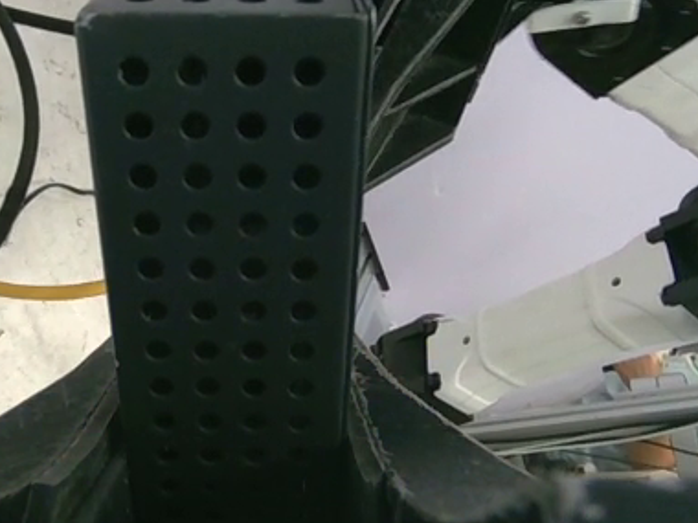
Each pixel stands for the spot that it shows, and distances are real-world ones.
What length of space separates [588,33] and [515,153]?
1.827 ft

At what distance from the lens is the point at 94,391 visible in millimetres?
98

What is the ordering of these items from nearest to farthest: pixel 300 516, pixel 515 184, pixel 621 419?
1. pixel 300 516
2. pixel 515 184
3. pixel 621 419

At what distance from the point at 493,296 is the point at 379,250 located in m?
0.144

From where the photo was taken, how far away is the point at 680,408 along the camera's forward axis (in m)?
0.938

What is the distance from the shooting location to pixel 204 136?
0.072 meters

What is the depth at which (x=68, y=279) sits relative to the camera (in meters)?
0.456

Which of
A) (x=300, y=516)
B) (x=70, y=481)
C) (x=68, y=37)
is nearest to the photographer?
(x=300, y=516)

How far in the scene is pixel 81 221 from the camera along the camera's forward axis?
478 mm

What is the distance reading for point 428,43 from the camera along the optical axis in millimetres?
201

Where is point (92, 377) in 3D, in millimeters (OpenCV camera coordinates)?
(-34, 15, 103)

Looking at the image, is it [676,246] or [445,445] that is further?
[676,246]

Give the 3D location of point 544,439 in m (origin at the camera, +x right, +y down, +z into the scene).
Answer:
(0.231, 0.212, 0.981)

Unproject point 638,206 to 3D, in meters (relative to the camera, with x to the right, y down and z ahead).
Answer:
(0.301, -0.058, 0.862)

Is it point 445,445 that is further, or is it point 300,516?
point 445,445

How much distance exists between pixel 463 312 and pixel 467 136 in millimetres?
222

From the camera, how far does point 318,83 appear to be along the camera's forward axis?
7.1 centimetres

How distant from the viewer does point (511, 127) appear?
85.6cm

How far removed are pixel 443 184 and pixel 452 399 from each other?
1.141ft

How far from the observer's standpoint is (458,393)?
0.615 meters

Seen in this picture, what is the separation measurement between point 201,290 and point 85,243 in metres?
0.424

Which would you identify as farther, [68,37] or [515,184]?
[515,184]

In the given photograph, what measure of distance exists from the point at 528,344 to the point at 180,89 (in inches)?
21.21
